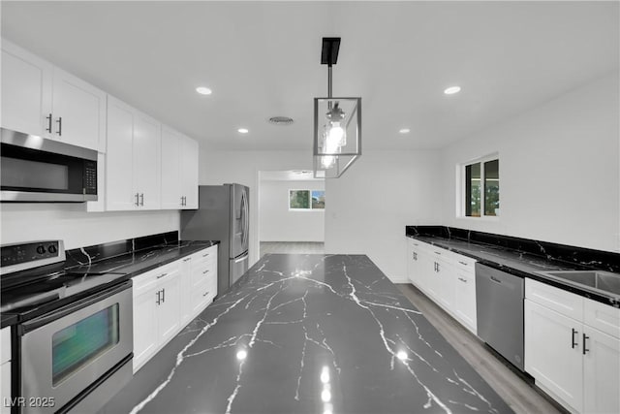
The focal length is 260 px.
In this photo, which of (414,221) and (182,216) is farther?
(414,221)

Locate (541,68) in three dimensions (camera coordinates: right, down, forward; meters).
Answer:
(1.60, -0.96, 1.78)

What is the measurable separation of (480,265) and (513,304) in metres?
0.47

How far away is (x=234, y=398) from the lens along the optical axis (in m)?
0.66

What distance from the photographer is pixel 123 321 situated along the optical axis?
6.02ft

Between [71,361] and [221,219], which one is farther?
[221,219]

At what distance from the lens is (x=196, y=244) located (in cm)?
342

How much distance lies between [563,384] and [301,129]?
316 centimetres

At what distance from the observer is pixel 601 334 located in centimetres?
147

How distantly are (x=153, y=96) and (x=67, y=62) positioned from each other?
1.95ft

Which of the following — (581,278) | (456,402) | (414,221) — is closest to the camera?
(456,402)

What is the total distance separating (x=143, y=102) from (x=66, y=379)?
2134 millimetres

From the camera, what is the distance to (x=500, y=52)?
62.7 inches

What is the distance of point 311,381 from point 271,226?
8.44 m

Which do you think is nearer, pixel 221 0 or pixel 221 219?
pixel 221 0

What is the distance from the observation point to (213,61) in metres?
1.69

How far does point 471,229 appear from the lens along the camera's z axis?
3.62 metres

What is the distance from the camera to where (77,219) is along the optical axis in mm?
2215

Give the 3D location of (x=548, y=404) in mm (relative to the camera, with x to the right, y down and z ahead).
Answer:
(1657, 1371, 1788)

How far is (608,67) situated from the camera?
1781 millimetres

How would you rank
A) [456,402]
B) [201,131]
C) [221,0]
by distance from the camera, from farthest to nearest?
[201,131]
[221,0]
[456,402]

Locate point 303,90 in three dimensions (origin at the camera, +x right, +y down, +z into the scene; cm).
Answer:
(-5, -95, 210)

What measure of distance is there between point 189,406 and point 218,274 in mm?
3146
